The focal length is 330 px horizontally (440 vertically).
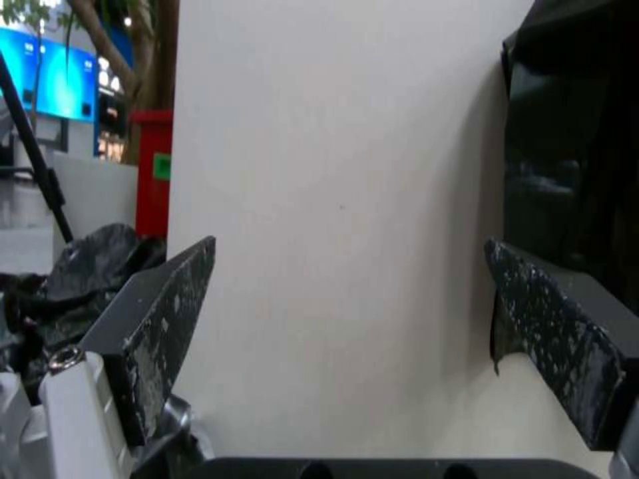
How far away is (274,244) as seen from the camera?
0.488 meters

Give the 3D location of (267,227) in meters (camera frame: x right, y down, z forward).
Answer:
(-0.079, -0.015, 0.488)

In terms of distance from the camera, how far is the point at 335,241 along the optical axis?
47.3cm

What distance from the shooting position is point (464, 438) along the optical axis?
0.466 m

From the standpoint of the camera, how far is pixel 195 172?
19.71 inches

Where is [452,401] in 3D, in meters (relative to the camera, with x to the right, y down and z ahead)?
(0.191, 0.174, 0.465)

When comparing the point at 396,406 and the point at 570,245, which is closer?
the point at 570,245

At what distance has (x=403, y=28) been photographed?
0.436 metres

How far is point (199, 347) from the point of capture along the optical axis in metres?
0.520

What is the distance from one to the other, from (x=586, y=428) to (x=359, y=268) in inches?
15.46

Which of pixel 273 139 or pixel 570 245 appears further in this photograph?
pixel 273 139

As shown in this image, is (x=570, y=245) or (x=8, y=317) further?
(x=8, y=317)

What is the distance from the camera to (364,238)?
1.529ft

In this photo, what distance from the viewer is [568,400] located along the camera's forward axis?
84mm

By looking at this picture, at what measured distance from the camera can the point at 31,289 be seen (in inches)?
24.32

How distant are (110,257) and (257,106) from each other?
0.339 meters

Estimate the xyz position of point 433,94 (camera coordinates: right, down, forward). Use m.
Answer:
(0.153, -0.148, 0.436)

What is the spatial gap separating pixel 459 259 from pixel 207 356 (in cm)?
40.1

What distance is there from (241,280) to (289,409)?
0.169 metres

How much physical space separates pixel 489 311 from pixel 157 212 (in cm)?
61.9

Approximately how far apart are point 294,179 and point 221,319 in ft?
0.665
